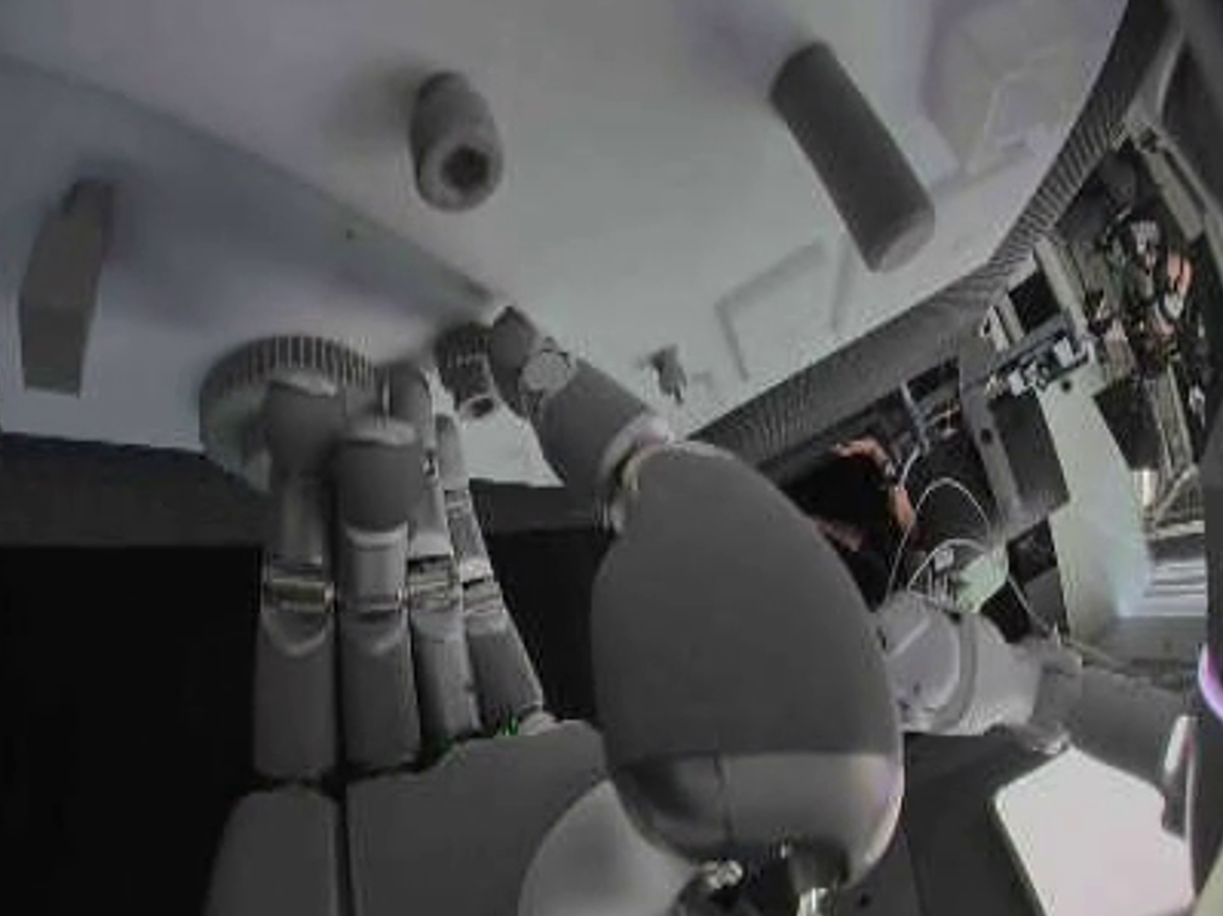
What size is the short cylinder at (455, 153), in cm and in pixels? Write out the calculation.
Physical size: about 1.8 cm
Edge pixels: (455, 75), (455, 212)
Size in pixels = 212 - 75 = 137 px
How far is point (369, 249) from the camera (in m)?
0.086
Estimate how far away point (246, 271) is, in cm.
7.4
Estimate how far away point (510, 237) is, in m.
0.090
